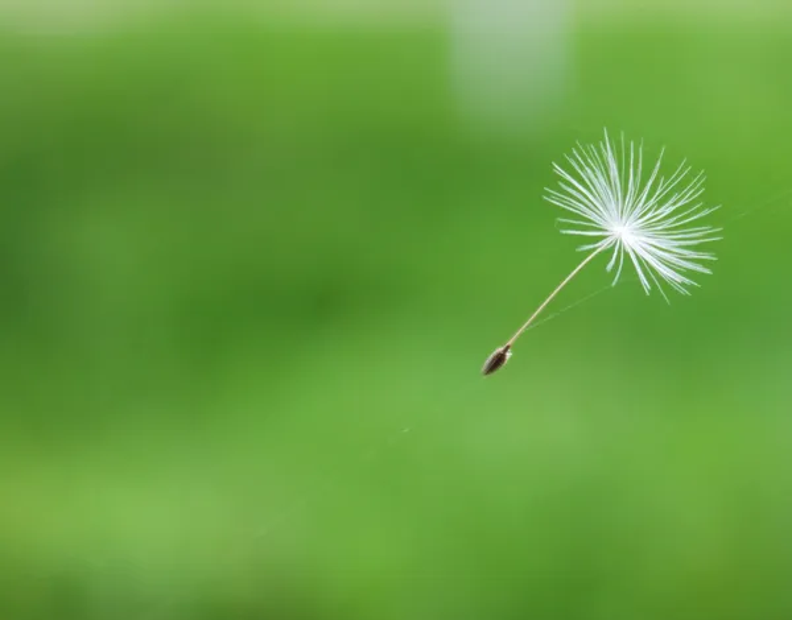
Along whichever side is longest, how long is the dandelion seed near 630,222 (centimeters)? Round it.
2
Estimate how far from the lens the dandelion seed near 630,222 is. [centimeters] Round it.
11
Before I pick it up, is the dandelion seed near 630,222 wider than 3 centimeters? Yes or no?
No
